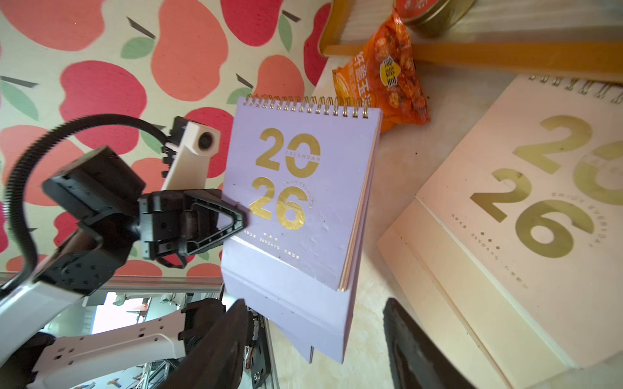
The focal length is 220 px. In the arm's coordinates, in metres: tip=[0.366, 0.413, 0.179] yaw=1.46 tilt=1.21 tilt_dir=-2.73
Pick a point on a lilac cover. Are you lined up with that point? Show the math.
Lilac cover: pixel (345, 135)
Going straight down, the gripper lands at: (471, 312)
Offset right in the image ≈ 0.002 m
Offset up in the image ≈ 0.104 m
Image right, in the arm's axes = (cos(yaw), sin(yaw)) = (cos(1.46), sin(1.46)) = (0.111, 0.994)
Image up, in the arm's axes = (-sin(yaw), cos(yaw)) = (-0.994, 0.111)
Move = offset right · image right + offset up · image up = 0.002 · (0.111, 0.994) + 0.104 · (-0.994, 0.111) = (-0.103, 0.014) m
New position = tip + move = (0.366, 0.413) + (-0.103, 0.014) = (0.263, 0.427) m
Length of the move = √((-0.103)² + 0.014²) = 0.104 m
Lined up (within 0.02 m)? 0.104 ≥ 0.02, so no
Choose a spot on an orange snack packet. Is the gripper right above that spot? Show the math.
Orange snack packet: pixel (379, 76)
Going straight down, the gripper lands at: (471, 312)
Offset right in the image ≈ -0.008 m
Offset up in the image ≈ 0.236 m
Image right, in the arm's axes = (cos(yaw), sin(yaw)) = (cos(1.46), sin(1.46)) = (0.111, 0.994)
Image up, in the arm's axes = (-sin(yaw), cos(yaw)) = (-0.994, 0.111)
Move = offset right · image right + offset up · image up = -0.008 · (0.111, 0.994) + 0.236 · (-0.994, 0.111) = (-0.235, 0.018) m
New position = tip + move = (0.366, 0.413) + (-0.235, 0.018) = (0.131, 0.431) m
Length of the move = √((-0.235)² + 0.018²) = 0.236 m
Lined up (within 0.02 m)? 0.236 ≥ 0.02, so no
